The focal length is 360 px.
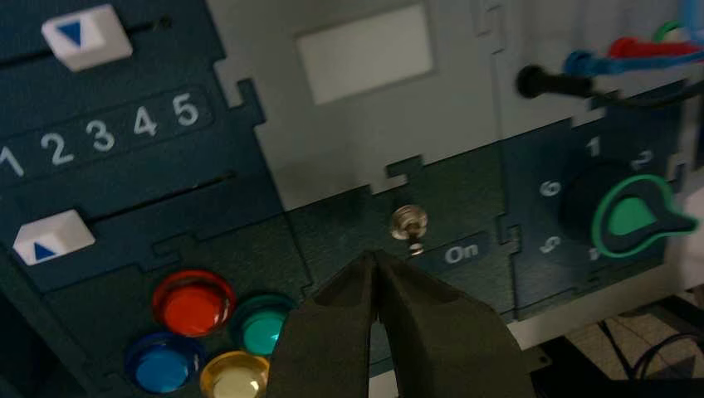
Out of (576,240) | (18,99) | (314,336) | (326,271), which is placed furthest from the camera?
(576,240)

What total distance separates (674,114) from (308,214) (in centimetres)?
18.7

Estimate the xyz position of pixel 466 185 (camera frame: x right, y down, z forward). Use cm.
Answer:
(5.3, -0.7, 16.5)

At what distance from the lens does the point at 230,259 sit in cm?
15.3

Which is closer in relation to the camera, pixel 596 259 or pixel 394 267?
pixel 394 267

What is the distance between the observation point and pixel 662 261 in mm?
213

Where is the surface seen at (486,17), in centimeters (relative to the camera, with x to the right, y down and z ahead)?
(5.3, -7.2, 14.0)

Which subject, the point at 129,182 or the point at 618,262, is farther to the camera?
the point at 618,262

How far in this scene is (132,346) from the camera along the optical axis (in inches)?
6.12

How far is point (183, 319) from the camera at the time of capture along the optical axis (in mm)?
148

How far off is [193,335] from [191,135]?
0.275 ft

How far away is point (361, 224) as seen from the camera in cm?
16.1

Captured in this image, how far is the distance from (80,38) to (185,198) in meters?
0.061

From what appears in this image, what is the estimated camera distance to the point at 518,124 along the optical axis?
0.160 meters

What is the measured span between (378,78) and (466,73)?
0.037 m

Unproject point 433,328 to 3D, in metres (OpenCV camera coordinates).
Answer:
(0.018, 0.028, 0.078)

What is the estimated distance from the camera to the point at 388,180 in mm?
156

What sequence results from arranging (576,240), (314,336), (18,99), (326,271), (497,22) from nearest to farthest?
(314,336), (18,99), (497,22), (326,271), (576,240)

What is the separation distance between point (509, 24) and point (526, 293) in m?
0.138

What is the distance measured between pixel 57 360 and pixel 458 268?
0.662ft

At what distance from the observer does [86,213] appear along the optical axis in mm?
133

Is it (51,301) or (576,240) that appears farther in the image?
(576,240)

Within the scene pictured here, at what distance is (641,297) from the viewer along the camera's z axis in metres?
0.354
